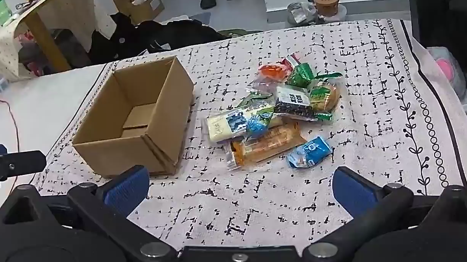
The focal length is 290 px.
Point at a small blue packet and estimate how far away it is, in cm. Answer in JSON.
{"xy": [307, 154], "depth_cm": 38.2}
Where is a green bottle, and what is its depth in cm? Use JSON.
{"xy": [1, 12], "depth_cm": 83.9}
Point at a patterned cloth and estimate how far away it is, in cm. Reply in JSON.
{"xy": [400, 127], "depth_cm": 36.3}
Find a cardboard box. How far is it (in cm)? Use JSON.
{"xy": [135, 122], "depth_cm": 55.5}
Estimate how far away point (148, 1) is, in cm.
206.7
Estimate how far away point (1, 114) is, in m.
0.825
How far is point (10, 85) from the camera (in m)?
1.003
